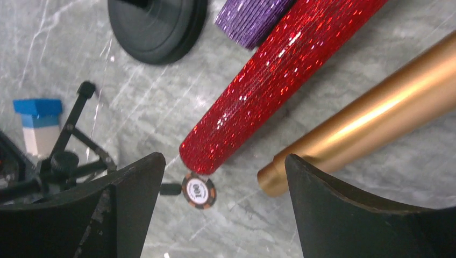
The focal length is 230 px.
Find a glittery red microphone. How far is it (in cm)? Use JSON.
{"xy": [319, 24], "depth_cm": 13.2}
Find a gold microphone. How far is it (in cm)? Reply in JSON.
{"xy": [412, 98], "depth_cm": 12.2}
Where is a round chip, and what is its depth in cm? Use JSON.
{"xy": [198, 188], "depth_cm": 23.8}
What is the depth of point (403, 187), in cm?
15.7
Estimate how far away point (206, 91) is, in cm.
21.8
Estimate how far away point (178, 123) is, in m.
0.239
